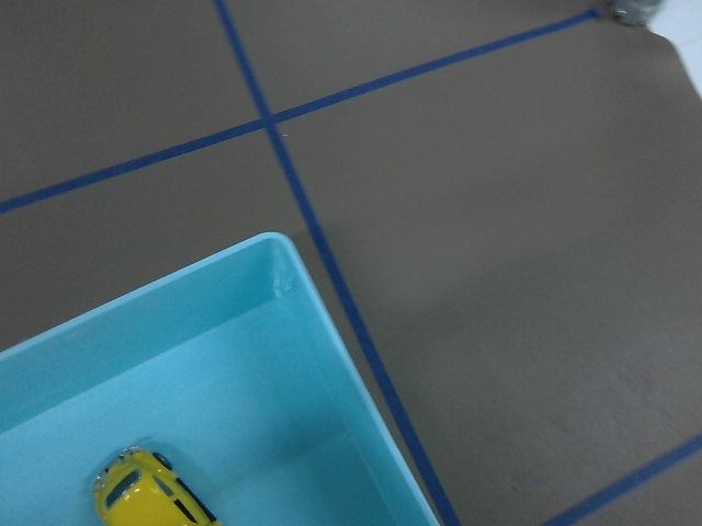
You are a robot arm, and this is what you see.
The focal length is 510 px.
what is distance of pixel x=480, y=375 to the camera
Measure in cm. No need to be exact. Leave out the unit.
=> 38
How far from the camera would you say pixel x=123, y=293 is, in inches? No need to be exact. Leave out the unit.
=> 15
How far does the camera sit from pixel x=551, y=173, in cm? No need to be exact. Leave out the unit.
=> 45
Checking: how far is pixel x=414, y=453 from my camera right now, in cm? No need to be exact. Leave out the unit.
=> 36
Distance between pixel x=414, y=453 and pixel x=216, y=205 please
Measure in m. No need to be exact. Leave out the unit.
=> 0.25
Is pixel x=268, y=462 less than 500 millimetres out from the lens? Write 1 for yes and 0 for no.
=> 1
